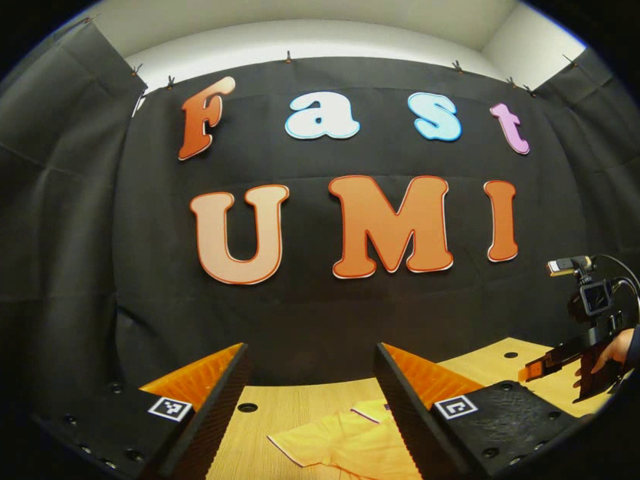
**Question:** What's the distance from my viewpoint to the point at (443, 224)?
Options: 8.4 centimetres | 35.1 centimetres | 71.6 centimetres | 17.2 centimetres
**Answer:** 71.6 centimetres

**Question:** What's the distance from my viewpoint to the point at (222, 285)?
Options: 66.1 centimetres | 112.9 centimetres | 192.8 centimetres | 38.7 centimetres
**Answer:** 66.1 centimetres

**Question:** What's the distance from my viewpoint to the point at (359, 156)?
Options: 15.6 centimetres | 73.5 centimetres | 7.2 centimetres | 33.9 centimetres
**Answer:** 73.5 centimetres

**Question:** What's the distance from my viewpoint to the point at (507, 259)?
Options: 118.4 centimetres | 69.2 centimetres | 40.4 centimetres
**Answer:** 69.2 centimetres

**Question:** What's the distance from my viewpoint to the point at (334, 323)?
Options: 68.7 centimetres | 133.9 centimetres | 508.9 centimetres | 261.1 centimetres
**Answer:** 68.7 centimetres

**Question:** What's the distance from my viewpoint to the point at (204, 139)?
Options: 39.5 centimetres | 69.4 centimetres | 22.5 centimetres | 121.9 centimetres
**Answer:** 69.4 centimetres

